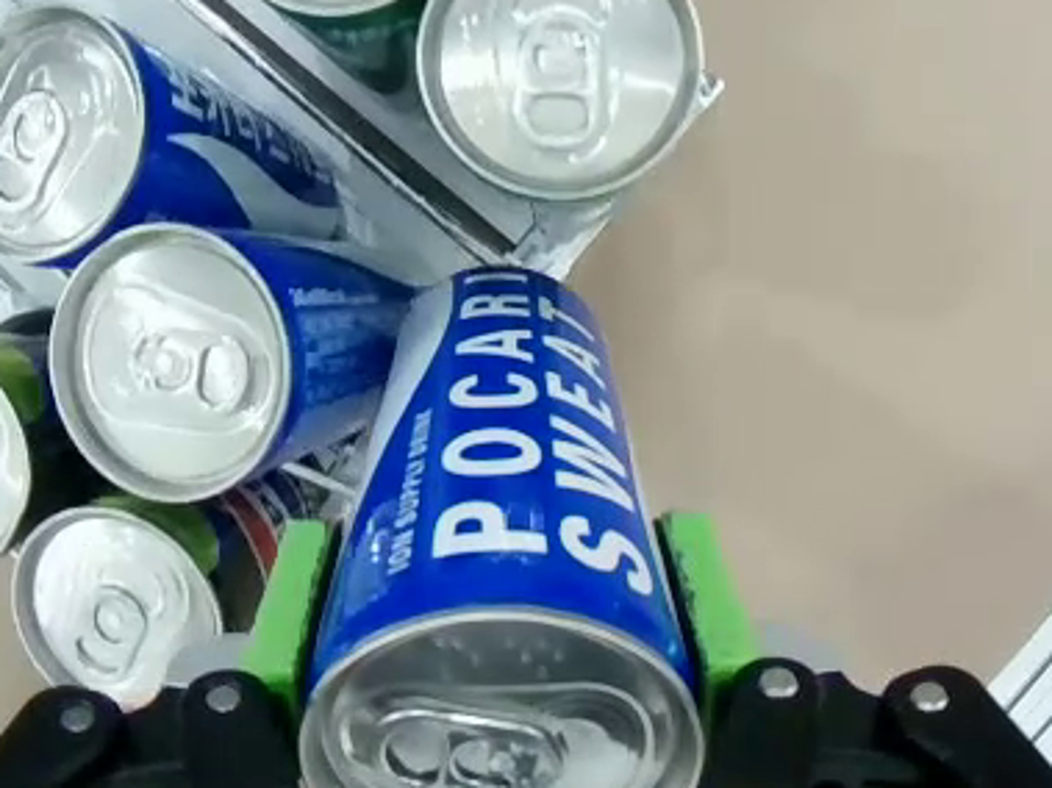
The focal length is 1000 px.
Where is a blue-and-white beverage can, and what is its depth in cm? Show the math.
Position in the image: (212, 356)
Opposite edges: (211, 495), (240, 233)
Size in the image = √((240 − 211)² + (495 − 233)²) = 264 px
Real size ≈ 5.0 cm
Depth = focal length × real size ÷ size in the image = 1000 × 5.0 ÷ 264 = 18.9 cm
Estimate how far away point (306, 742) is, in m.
0.11
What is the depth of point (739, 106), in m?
0.32
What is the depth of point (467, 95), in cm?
18.0
